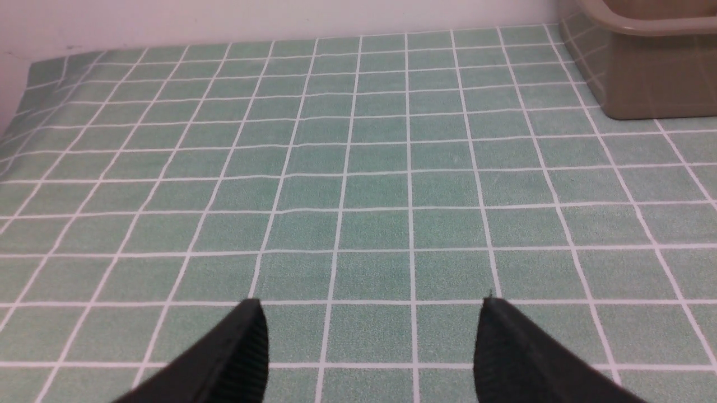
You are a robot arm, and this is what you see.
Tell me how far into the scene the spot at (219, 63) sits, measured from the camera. approx. 0.519 m
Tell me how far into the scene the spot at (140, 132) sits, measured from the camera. approx. 0.432 m
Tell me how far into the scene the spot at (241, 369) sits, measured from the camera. approx. 0.096 m
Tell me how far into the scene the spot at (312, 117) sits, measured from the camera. approx. 0.433 m
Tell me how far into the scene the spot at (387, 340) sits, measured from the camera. approx. 0.267 m
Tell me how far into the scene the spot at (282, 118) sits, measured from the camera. approx. 0.435 m
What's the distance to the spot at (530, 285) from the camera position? approx. 0.288 m
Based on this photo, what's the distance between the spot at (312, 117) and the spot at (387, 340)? approx. 0.229 m
